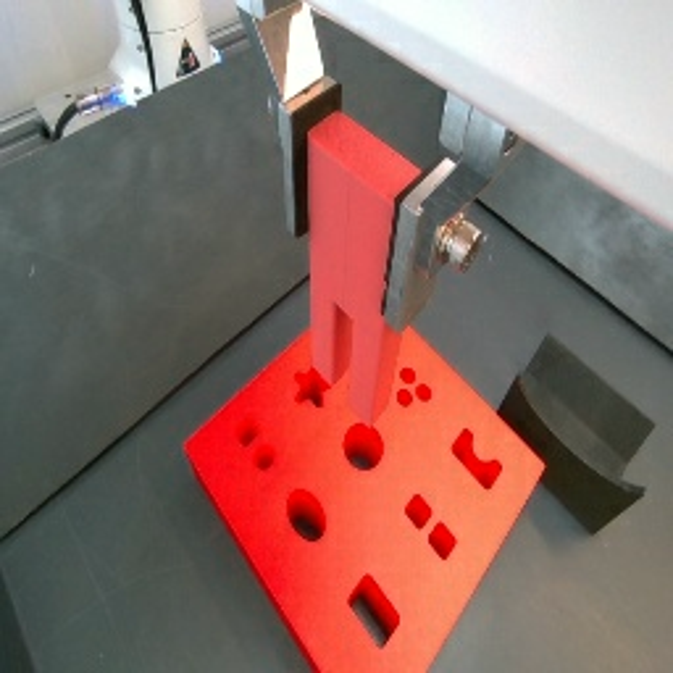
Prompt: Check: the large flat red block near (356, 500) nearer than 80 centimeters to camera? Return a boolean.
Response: True

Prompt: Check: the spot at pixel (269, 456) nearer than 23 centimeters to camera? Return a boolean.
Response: False

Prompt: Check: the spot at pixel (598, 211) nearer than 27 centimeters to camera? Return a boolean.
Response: False

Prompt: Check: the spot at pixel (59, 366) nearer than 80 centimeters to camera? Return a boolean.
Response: True

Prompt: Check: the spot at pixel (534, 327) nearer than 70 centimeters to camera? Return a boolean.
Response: True

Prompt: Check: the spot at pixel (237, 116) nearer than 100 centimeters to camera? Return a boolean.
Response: True

